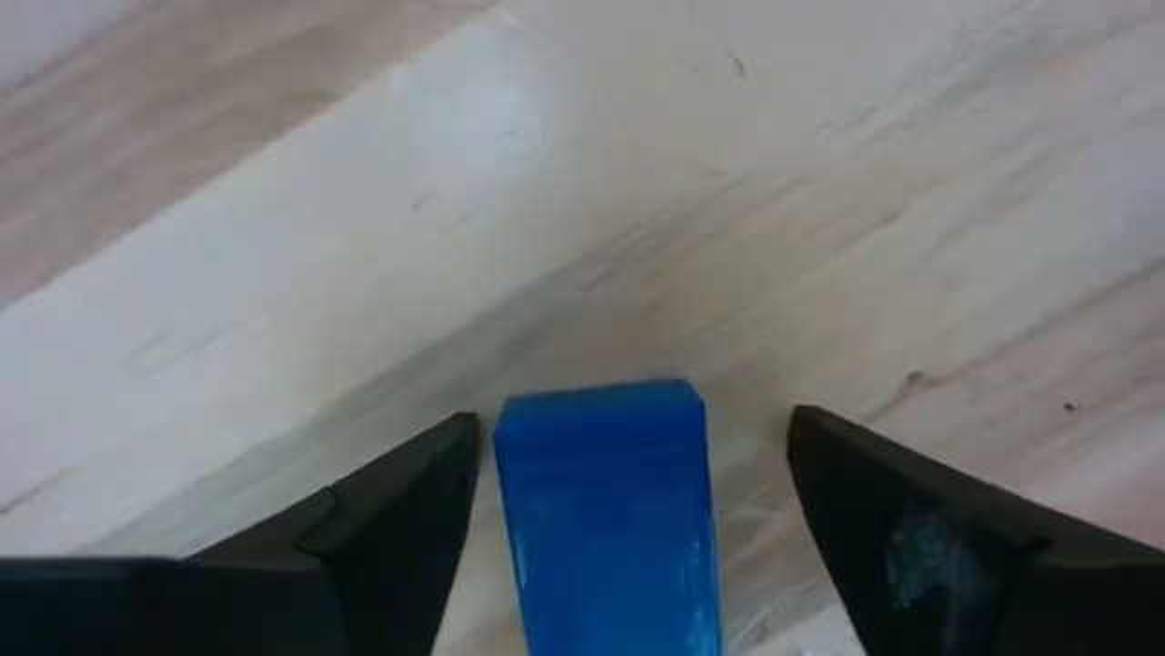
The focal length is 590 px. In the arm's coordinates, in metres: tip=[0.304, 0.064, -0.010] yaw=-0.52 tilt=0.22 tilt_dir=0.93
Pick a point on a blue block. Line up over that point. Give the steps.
Blue block: pixel (601, 449)
Going straight down, the gripper lands at: (640, 437)
Error right in the picture ≈ -0.009 m
Error up in the picture ≈ 0.003 m
Picture right, in the arm's axes = (cos(yaw), sin(yaw)) = (cos(-0.52), sin(-0.52)) = (0.868, -0.497)
Picture up, in the arm's axes = (-sin(yaw), cos(yaw)) = (0.497, 0.868)
Move = error right · picture right + error up · picture up = -0.009 · (0.868, -0.497) + 0.003 · (0.497, 0.868) = (-0.006, 0.007) m
Target = tip + move = (0.304, 0.064) + (-0.006, 0.007) = (0.298, 0.071) m
Length of the move = √((-0.006)² + 0.007²) = 0.009 m
Lined up before moving (within 0.02 m)? 0.009 < 0.02, so yes
